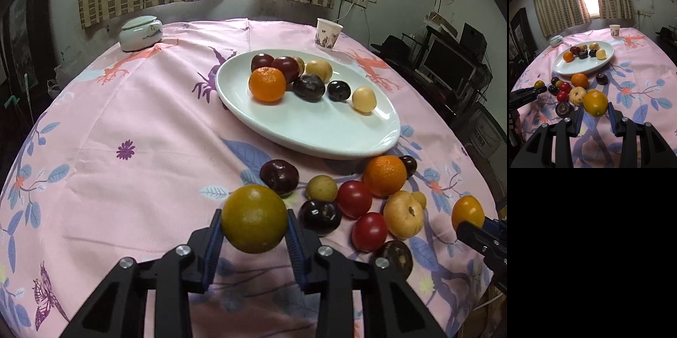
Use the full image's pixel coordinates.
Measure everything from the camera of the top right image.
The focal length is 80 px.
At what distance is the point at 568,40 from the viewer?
612 mm

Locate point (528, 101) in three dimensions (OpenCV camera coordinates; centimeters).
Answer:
(-14.1, 3.8, 13.0)

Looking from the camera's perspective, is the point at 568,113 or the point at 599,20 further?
the point at 599,20

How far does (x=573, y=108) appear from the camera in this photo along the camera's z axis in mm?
178

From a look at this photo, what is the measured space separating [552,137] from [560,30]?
5.016 feet

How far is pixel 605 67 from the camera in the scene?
25.7 cm

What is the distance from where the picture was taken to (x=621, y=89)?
18.9cm

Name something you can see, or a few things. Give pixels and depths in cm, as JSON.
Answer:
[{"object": "yellow-orange fruit", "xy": [596, 103], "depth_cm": 10.3}]

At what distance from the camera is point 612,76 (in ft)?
0.74

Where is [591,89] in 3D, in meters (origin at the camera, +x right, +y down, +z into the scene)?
(-0.003, 0.013, 0.183)

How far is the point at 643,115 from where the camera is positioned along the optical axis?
5.05 inches

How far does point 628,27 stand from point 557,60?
3.773 feet

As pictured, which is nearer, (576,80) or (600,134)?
(600,134)

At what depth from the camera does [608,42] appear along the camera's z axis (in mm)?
394

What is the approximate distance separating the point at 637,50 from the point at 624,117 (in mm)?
312

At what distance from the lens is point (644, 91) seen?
0.16 metres

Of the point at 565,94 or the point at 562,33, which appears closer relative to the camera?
the point at 565,94

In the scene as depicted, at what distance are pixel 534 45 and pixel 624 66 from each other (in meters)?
1.93
